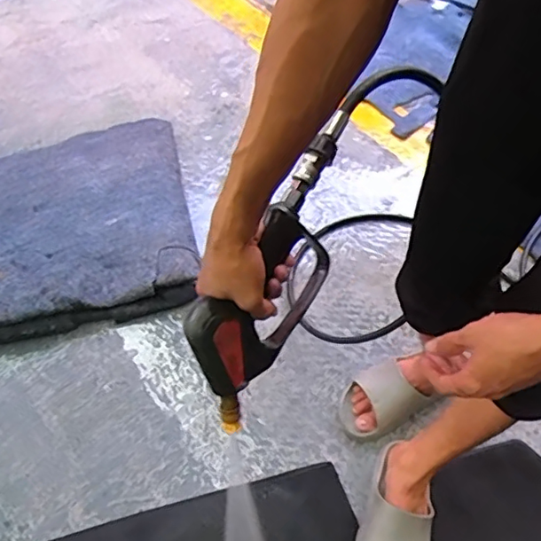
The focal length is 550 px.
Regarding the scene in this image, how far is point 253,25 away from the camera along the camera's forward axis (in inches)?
74.02

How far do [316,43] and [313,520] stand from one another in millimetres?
854

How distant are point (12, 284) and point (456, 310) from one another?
897 mm

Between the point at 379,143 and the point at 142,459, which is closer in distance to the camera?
the point at 142,459

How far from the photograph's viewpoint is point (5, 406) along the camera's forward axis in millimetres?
1113

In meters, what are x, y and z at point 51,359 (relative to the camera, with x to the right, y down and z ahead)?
(-0.460, 0.188, 1.165)

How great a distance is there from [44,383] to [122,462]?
0.242 m

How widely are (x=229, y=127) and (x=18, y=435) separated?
966 millimetres

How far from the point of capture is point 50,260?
120.7 cm

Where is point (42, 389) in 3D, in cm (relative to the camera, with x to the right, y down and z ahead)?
(-46.8, 24.5, 113.4)

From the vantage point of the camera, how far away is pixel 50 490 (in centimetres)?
102.5

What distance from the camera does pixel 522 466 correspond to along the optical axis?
1004mm

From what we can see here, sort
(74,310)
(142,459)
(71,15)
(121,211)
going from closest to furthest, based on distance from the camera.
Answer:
(142,459) → (74,310) → (121,211) → (71,15)

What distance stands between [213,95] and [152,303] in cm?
77.8

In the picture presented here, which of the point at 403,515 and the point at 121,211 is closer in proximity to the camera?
the point at 403,515

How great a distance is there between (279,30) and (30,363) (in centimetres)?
97.4

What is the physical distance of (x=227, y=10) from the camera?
6.415 ft

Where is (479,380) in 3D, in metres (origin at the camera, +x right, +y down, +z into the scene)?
(0.184, 0.096, 0.487)

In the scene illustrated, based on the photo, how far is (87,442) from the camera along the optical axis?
42.28 inches

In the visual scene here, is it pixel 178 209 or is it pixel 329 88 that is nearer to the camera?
pixel 329 88

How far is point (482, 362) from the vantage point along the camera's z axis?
1.578ft

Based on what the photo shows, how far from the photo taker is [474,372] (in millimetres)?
489

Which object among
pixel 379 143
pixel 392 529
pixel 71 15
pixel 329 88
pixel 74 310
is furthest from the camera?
pixel 71 15
